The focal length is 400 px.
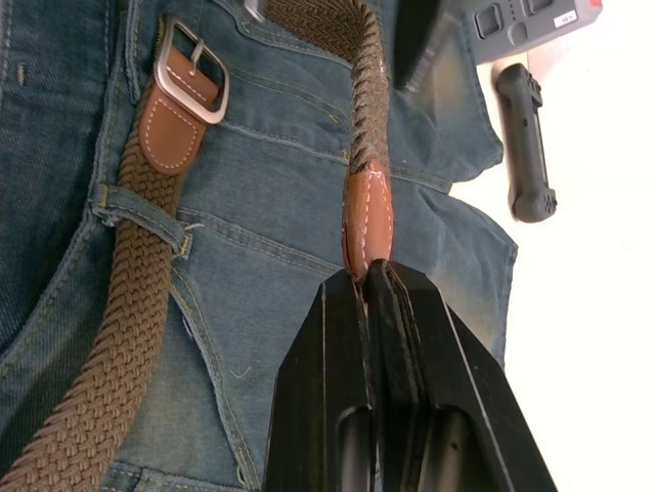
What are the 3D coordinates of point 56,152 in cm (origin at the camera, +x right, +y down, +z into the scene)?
(-9.5, -3.2, 13.9)

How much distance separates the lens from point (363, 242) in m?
0.09

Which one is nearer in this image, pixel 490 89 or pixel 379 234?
pixel 379 234

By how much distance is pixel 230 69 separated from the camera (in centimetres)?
20.3

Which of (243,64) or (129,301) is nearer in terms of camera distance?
(129,301)

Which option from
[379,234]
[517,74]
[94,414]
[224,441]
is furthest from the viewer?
[517,74]

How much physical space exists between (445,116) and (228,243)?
0.26 m

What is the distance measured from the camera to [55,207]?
13.7 centimetres

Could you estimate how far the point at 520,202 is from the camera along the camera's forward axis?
1.482 feet

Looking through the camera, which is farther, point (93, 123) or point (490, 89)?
point (490, 89)

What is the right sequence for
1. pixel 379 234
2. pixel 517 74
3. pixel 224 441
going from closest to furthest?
pixel 379 234
pixel 224 441
pixel 517 74

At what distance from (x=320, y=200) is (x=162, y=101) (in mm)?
101

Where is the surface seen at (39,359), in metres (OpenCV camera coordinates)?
(-0.092, 0.037, 0.127)

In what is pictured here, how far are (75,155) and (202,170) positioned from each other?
5.2 centimetres

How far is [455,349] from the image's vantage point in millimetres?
63

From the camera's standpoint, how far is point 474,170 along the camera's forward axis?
38.3 centimetres

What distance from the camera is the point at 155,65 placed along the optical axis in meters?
0.16

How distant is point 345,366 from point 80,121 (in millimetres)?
141

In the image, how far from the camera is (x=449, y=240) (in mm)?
335

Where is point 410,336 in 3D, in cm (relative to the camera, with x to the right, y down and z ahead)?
(1.4, 1.5, 6.5)

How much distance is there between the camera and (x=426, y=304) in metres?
0.07

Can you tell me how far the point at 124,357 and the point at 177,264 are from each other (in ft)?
0.15

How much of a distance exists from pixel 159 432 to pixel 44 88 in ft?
0.43
